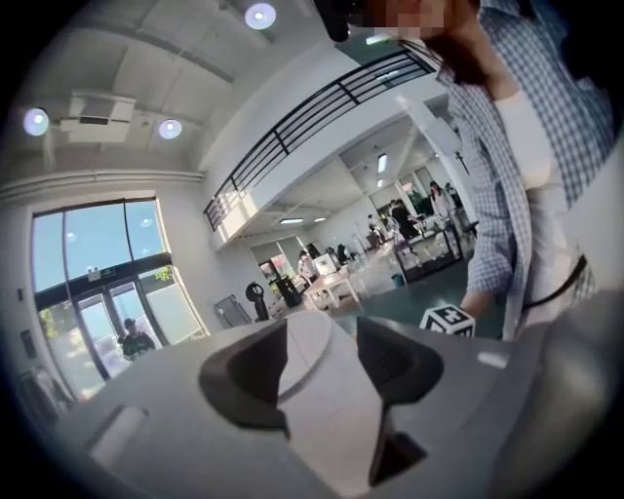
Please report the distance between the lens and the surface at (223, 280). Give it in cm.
About 318.6 cm

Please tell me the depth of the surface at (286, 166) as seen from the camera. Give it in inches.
About 89.4 in

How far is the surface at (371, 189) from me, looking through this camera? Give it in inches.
About 187.4 in

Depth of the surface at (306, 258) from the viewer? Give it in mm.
About 3652 mm

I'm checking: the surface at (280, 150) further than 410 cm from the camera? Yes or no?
No

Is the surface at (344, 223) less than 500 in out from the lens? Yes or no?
Yes

